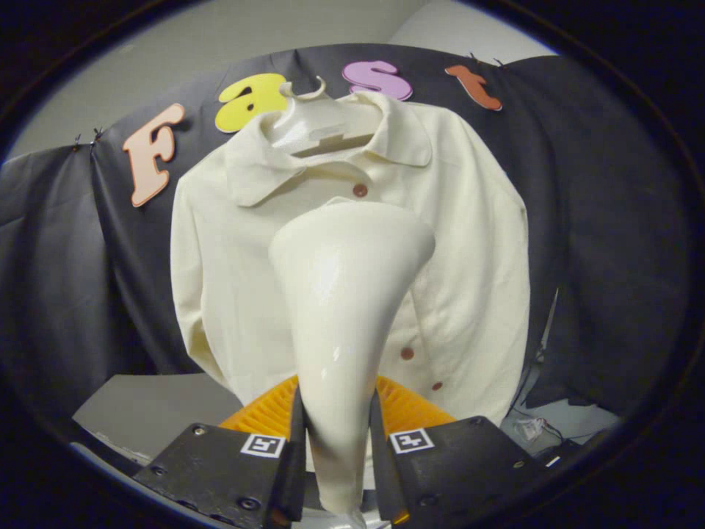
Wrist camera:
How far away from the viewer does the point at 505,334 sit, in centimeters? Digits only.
24.4
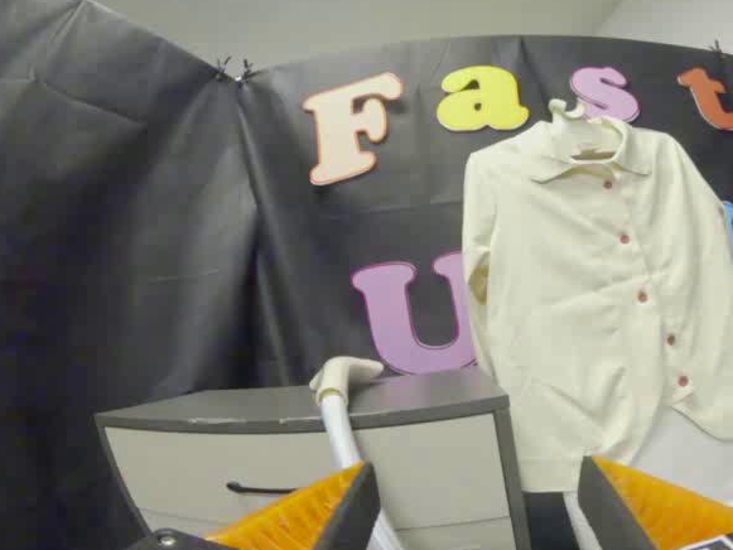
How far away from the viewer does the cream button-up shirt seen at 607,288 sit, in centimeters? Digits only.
48.1
